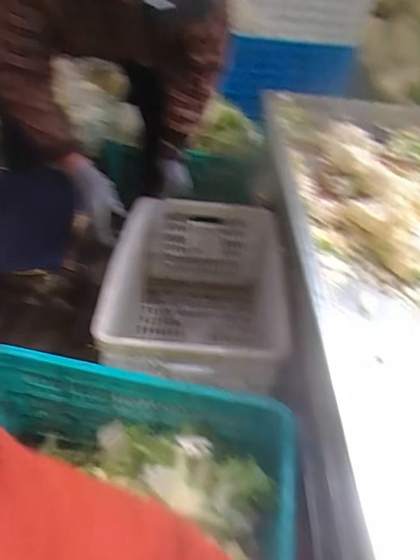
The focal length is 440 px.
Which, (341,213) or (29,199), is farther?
(29,199)

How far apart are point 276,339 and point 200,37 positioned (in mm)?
695

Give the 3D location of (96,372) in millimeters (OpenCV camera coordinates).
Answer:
(-184, 150, 708)

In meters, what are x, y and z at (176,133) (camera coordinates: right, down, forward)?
(-0.085, -0.373, 1.117)

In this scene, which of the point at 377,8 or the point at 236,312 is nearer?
the point at 236,312

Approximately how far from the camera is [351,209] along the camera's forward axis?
87.4 centimetres

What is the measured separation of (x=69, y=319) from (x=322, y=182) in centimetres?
70.4

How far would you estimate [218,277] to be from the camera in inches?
48.73

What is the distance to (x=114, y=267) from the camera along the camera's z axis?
35.59 inches

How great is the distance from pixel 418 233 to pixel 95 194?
2.199 feet

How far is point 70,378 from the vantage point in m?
0.72

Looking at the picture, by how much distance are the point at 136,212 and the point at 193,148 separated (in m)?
0.30

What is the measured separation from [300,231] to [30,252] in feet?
2.42

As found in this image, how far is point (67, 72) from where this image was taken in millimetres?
1642

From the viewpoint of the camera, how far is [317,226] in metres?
0.87

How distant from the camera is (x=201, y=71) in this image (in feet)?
3.30

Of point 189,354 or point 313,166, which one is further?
point 313,166

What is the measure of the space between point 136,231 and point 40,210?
0.801 feet

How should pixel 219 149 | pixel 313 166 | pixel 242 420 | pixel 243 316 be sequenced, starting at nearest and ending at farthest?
pixel 242 420 < pixel 313 166 < pixel 243 316 < pixel 219 149

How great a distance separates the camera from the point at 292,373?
0.72 meters

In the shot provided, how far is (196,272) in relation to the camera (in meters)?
1.24

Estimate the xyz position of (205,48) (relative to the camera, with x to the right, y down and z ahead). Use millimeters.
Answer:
(-8, -470, 889)

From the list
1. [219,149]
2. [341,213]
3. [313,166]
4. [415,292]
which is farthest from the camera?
[219,149]
